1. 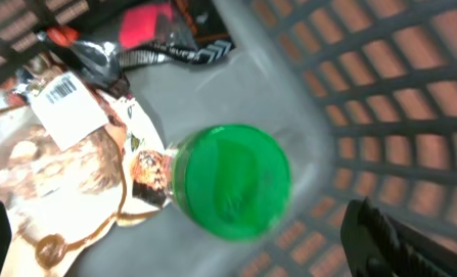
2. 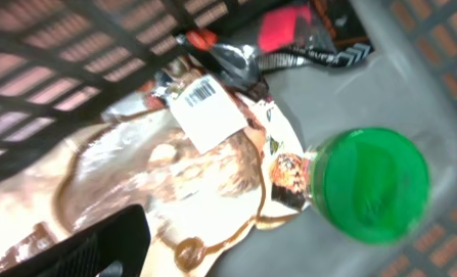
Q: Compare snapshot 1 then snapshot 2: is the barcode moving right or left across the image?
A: right
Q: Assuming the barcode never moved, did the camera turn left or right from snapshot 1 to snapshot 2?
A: left
